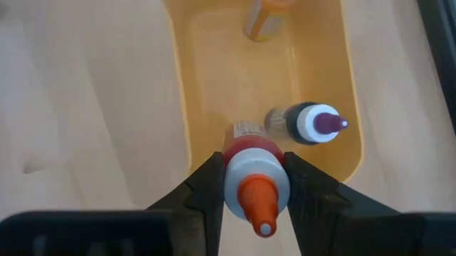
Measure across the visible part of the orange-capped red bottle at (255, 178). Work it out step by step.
True size ≈ 2.3 cm
Endpoints: (225, 180), (287, 177)
Apparent size = √((287 − 225)² + (180 − 177)²) = 62 px
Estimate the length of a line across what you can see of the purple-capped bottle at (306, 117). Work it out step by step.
True size ≈ 3.3 cm
Endpoints: (306, 102), (306, 144)
Apparent size = 144 − 102 = 42 px
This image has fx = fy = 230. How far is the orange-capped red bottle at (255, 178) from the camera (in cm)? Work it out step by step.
Distance from the camera = focal length × true size ÷ apparent size = 230 × 2.3 ÷ 62 = 8.5 cm
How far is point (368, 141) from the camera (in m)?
0.268
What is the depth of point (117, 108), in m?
0.245
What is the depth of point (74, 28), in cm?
24.1
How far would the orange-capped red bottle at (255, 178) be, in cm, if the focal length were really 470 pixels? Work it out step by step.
Distance from the camera = focal length × true size ÷ apparent size = 470 × 2.3 ÷ 62 = 17.4 cm
